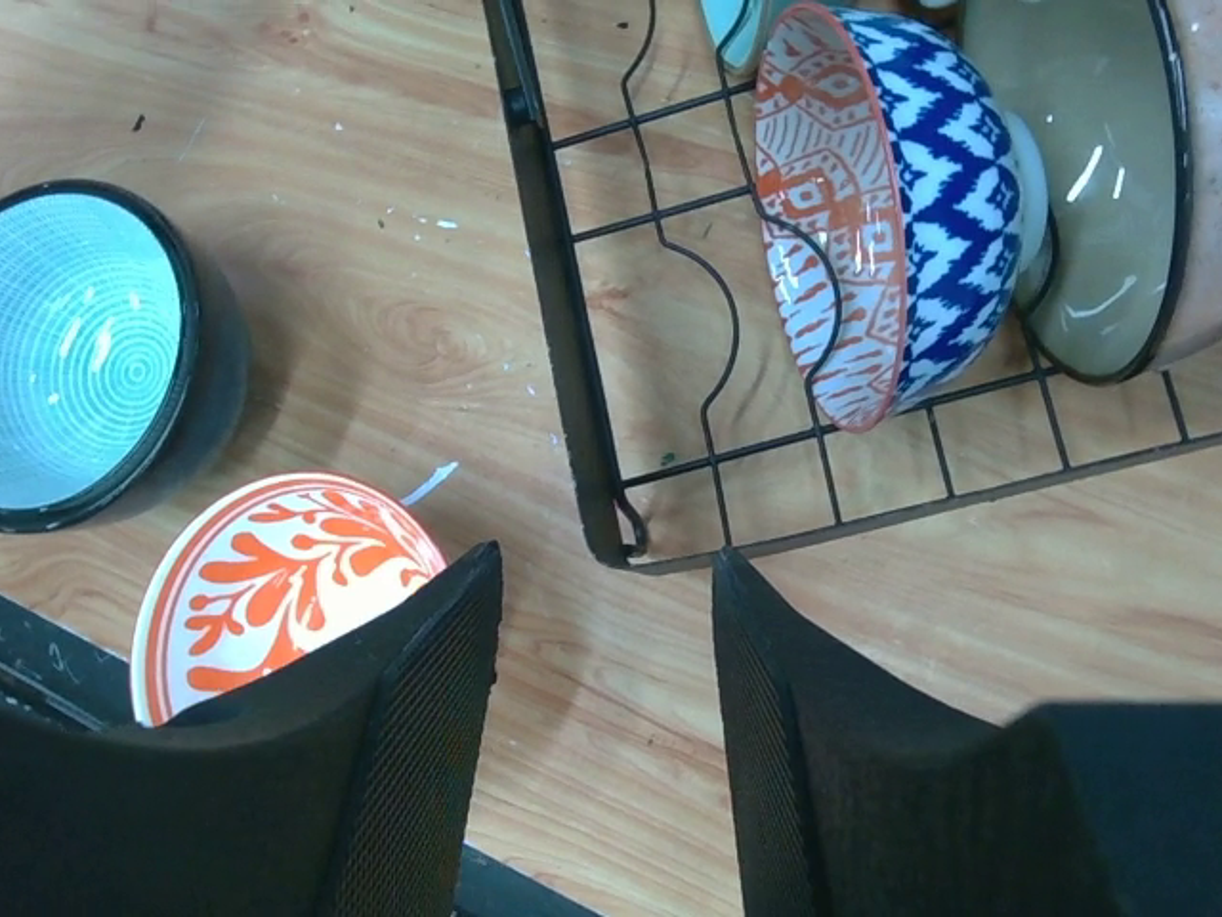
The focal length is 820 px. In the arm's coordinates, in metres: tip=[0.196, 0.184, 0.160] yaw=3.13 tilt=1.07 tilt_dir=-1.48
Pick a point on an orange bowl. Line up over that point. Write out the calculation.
Orange bowl: at (304, 554)
Spot straight below the gripper: (703, 587)
Error right in the picture ≈ -0.140 m
Error up in the picture ≈ 0.011 m
Picture right, in the arm's axes = (cos(yaw), sin(yaw)) = (cos(3.13), sin(3.13)) = (-1.000, 0.012)
Picture up, in the arm's axes = (-sin(yaw), cos(yaw)) = (-0.012, -1.000)
Move = error right × picture right + error up × picture up = -0.140 × (-1.000, 0.012) + 0.011 × (-0.012, -1.000) = (0.140, -0.013) m
New position = tip + move = (0.196, 0.184) + (0.140, -0.013) = (0.336, 0.171) m
Length of the move = √(0.140² + (-0.013)²) = 0.141 m
Already lined up (within 0.02 m)? 0.141 ≥ 0.02, so no
